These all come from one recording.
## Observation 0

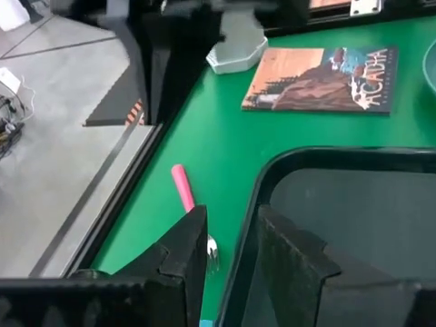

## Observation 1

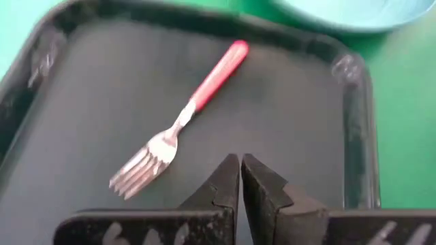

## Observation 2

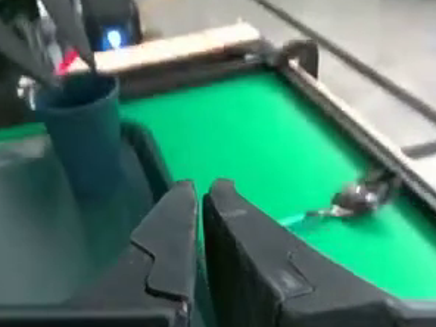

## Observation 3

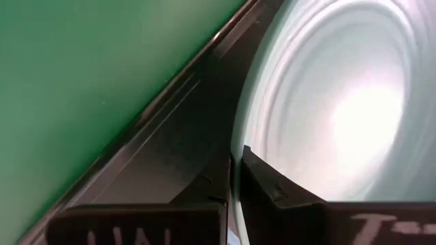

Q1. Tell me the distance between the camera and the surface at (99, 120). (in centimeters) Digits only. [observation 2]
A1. 44

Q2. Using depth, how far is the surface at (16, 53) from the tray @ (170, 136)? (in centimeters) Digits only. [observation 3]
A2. 11

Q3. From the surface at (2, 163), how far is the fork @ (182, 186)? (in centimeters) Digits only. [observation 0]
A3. 261

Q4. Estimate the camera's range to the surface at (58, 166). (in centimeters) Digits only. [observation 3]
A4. 15

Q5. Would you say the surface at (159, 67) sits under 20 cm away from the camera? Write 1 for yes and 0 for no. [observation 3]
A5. 1

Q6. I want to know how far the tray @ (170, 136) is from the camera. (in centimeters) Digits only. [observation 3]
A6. 18

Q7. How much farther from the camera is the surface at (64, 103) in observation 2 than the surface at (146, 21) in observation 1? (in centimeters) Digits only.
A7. 21

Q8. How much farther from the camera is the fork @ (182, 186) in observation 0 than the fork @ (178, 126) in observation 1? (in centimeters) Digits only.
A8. 20

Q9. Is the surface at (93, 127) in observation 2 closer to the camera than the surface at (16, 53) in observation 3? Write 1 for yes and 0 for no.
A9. 0

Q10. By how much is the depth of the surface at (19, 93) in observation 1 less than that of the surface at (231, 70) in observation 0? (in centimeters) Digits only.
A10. 36

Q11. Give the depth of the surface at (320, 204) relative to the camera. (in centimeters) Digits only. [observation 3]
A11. 4

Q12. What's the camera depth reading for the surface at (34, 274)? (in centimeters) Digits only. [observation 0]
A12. 150

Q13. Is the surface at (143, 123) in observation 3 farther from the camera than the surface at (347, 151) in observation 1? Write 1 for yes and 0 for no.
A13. 0

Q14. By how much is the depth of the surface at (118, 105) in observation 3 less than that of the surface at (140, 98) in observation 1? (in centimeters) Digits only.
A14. 6

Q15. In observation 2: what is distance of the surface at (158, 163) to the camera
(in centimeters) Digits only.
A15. 51

